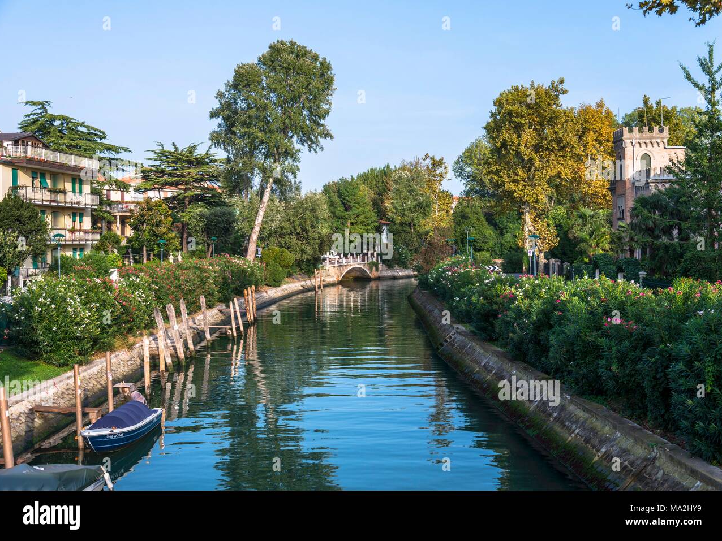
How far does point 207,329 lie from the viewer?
143ft

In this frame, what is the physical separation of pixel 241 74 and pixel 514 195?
93.7 feet

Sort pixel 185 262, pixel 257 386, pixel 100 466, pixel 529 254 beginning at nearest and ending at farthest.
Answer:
pixel 100 466
pixel 257 386
pixel 185 262
pixel 529 254

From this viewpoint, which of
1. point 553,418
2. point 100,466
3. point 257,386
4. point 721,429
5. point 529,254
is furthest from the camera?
point 529,254

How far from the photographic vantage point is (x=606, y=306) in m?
20.2

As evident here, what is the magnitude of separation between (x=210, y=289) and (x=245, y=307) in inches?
294

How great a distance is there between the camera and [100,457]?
20.4 meters

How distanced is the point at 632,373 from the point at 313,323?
125ft

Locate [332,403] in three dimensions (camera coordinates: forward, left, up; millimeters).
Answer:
(27205, 1070, -5082)

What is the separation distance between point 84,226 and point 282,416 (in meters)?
54.4

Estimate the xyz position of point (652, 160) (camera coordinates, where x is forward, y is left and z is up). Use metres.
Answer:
(71.52, -29.33, 11.09)

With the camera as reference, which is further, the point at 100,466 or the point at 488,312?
the point at 488,312

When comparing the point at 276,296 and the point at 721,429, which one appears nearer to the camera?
the point at 721,429

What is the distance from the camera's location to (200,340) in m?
44.6

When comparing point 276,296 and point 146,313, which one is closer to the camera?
point 146,313

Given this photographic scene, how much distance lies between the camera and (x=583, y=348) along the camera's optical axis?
19787 millimetres

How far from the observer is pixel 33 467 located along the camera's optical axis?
1550cm

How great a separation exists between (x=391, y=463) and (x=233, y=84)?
57.1 m

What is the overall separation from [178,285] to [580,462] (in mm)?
31781

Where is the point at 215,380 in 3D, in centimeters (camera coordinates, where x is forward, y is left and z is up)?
(3217, 658, -496)

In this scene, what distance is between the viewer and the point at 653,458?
14608mm

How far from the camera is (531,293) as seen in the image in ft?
89.9

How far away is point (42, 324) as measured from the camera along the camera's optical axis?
2585cm
